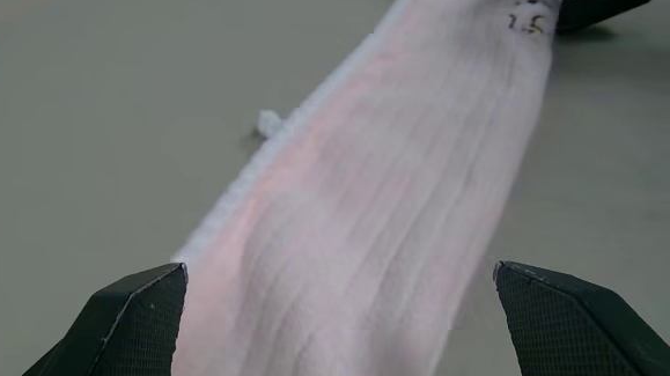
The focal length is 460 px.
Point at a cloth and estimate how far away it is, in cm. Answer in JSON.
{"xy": [392, 226], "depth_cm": 19.4}
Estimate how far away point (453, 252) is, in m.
0.185
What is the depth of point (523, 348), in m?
0.091
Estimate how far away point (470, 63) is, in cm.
28.7
